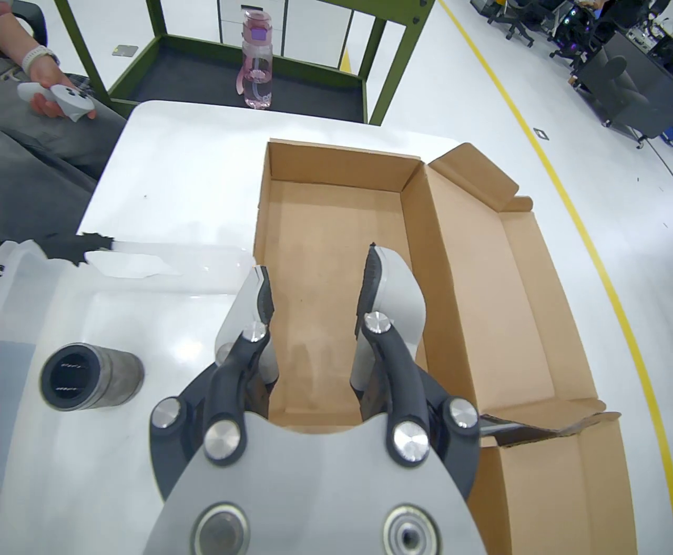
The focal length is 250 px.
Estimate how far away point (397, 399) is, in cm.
6.6
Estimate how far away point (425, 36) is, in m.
2.114
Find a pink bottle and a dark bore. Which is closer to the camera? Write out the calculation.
Pink bottle: pixel (255, 62), depth ≈ 61.6 cm
Dark bore: pixel (92, 376), depth ≈ 18.7 cm
Comparison: 18.7 < 61.6
Closer to the camera: dark bore
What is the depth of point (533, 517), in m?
0.204
